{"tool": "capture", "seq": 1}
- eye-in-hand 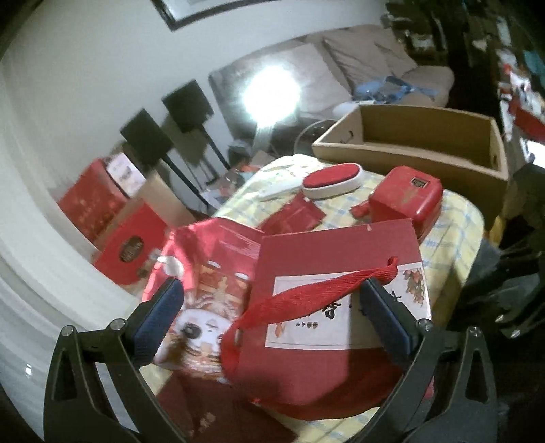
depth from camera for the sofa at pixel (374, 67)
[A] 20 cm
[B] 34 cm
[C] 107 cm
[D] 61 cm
[C]
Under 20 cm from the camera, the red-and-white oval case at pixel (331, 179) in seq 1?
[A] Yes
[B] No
[B]
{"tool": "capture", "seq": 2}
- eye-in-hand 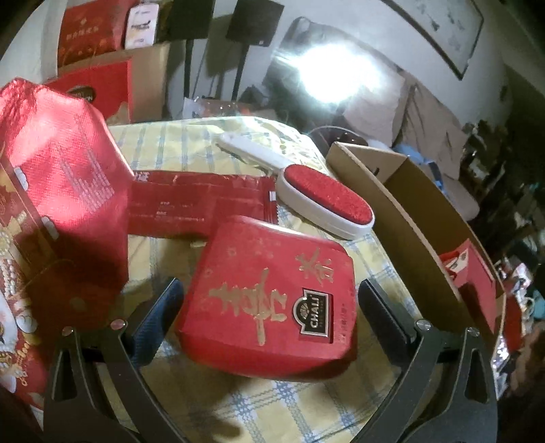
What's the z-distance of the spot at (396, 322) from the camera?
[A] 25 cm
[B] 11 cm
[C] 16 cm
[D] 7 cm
[D]
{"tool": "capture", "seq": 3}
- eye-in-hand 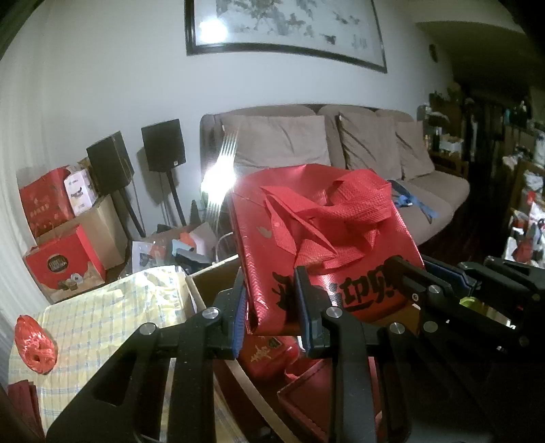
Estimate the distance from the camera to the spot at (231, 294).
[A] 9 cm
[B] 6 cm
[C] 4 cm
[A]
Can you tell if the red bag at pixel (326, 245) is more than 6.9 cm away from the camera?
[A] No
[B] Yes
[B]
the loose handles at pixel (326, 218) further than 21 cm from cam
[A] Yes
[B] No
[B]
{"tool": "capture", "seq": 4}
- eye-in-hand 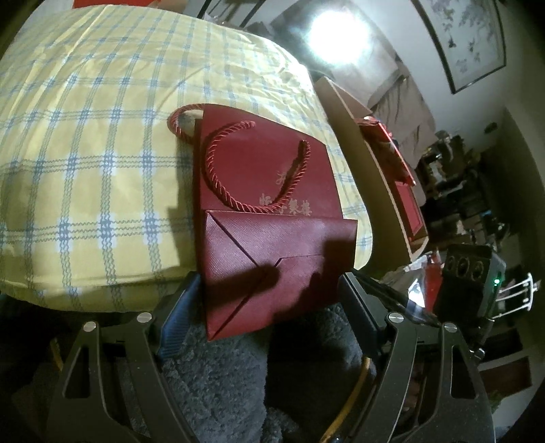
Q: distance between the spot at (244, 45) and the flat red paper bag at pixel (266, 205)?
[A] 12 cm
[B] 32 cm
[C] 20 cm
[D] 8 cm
[B]
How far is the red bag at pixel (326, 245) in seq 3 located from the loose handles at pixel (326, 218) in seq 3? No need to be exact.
2 cm
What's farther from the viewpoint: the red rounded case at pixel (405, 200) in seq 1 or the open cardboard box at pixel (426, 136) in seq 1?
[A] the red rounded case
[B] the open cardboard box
[B]
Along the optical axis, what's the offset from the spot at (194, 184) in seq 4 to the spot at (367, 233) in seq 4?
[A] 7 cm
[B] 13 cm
[B]
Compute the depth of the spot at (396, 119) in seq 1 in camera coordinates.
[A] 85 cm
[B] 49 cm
[B]
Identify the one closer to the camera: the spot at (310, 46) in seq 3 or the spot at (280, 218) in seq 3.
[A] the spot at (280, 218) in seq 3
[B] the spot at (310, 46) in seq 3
[A]
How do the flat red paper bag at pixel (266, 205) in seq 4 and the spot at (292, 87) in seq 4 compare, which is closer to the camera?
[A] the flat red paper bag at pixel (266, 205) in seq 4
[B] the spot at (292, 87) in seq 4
[A]
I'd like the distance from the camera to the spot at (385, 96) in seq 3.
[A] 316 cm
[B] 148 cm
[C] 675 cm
[B]
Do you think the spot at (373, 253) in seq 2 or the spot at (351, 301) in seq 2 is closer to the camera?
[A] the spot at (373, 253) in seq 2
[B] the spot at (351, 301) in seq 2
[B]
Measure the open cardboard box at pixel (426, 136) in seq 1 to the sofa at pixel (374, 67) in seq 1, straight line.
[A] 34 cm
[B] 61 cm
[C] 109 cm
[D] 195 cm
[C]
